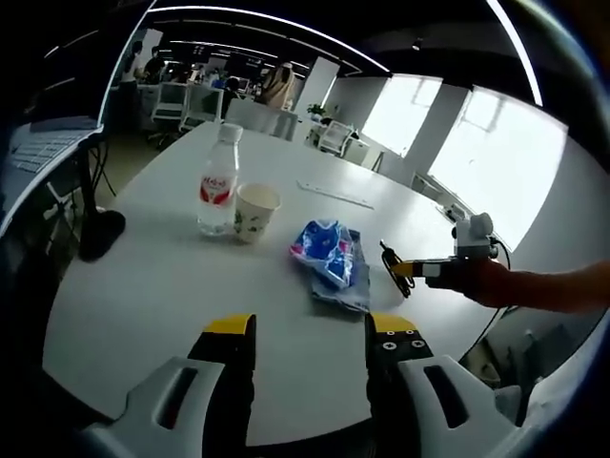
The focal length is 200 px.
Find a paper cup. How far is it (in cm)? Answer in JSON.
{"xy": [255, 210], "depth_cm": 28.0}
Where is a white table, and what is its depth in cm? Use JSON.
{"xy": [152, 286], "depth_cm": 18.6}
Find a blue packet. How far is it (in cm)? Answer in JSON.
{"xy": [329, 250], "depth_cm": 33.4}
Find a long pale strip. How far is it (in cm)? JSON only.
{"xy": [334, 194], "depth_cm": 65.1}
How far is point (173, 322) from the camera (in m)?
0.17
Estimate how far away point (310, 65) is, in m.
4.48
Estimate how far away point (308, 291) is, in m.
0.29
